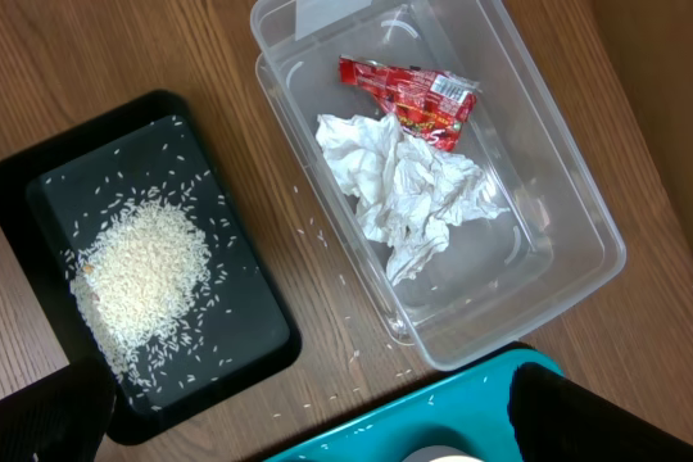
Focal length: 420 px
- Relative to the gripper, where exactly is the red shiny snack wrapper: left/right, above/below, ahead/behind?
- 109 millimetres to the right, 14 millimetres up and 334 millimetres forward
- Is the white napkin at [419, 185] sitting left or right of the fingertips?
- right
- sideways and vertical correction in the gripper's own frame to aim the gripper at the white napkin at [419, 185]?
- 96 millimetres to the right and 56 millimetres down
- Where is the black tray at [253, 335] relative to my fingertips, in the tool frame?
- 58 millimetres to the left, 194 millimetres down and 247 millimetres forward
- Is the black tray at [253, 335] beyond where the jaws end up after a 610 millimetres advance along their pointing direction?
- no
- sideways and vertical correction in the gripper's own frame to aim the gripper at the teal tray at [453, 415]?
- 141 millimetres to the right and 276 millimetres down
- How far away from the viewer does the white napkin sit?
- 379 millimetres
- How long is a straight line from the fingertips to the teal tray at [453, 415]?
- 382 millimetres
